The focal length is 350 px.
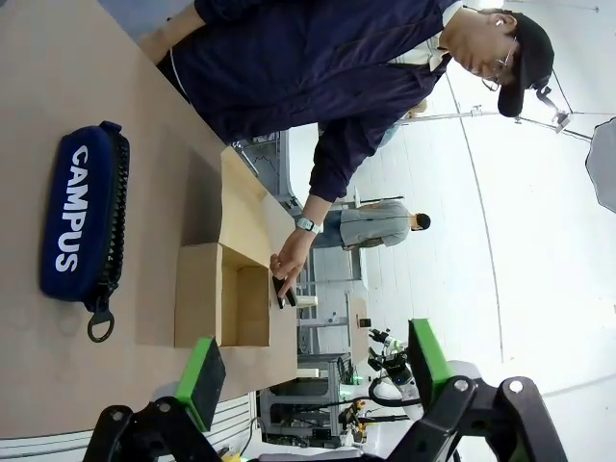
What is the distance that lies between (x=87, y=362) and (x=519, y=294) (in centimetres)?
431.3

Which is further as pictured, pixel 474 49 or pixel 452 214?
pixel 452 214

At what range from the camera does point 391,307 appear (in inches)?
161.55

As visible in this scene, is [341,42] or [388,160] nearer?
[341,42]

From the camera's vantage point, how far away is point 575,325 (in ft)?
10.489

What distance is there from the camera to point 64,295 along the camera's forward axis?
0.315 m

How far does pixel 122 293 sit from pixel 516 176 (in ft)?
15.290

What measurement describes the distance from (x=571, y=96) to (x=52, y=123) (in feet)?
17.341

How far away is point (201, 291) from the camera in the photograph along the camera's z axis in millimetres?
571

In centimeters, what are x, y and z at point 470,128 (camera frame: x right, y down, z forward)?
(222.6, -149.2, 430.4)

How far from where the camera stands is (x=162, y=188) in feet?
1.874

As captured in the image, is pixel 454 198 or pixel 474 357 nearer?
pixel 474 357

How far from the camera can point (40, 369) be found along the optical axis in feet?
0.956

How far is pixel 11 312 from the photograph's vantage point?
0.267 meters

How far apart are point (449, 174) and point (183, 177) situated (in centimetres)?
423.6

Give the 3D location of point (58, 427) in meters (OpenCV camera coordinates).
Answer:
(-0.298, 0.227, 0.291)

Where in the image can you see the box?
(222, 308)

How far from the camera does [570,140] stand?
12.174ft
